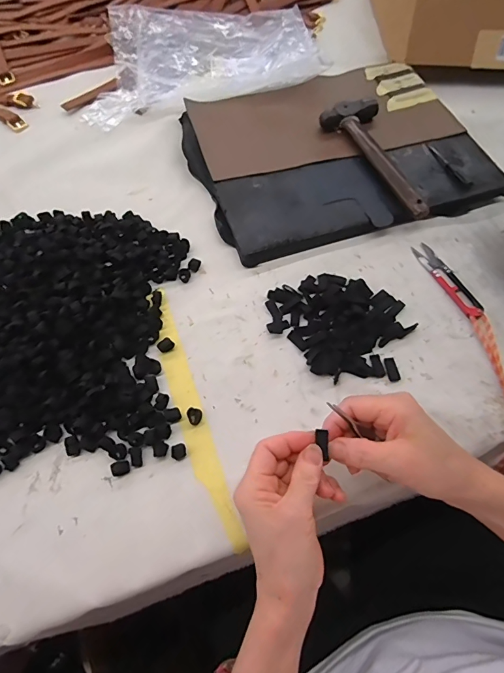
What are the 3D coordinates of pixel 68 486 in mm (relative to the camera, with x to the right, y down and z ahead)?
(-157, 129, 339)

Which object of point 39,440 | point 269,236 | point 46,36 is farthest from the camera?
point 46,36

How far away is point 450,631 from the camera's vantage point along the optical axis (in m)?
0.38

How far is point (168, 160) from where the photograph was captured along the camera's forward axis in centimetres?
52.2

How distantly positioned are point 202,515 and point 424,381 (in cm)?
24.0

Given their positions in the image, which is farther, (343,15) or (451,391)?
(343,15)

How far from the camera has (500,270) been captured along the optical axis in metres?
0.46

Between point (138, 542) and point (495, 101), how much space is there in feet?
2.46

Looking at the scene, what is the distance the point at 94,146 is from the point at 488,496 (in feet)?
1.93

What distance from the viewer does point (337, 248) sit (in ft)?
1.50

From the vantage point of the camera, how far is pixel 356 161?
499 millimetres

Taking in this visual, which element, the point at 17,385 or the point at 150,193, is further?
the point at 150,193

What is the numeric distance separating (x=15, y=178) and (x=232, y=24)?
413mm

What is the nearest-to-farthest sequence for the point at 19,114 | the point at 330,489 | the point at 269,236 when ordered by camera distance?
the point at 330,489, the point at 269,236, the point at 19,114

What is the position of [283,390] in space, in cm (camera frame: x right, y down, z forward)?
(3.0, 5.2, 37.9)

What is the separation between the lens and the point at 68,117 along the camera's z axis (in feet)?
1.82

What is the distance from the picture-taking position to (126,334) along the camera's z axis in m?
0.40

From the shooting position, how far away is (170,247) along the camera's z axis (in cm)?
44.6

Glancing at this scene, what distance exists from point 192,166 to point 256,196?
0.342 ft

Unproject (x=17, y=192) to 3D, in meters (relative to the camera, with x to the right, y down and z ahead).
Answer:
(-0.294, -0.181, 0.496)

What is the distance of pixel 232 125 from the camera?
52.0 centimetres

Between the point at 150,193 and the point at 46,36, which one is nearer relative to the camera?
the point at 150,193

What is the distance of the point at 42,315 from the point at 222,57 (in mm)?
501
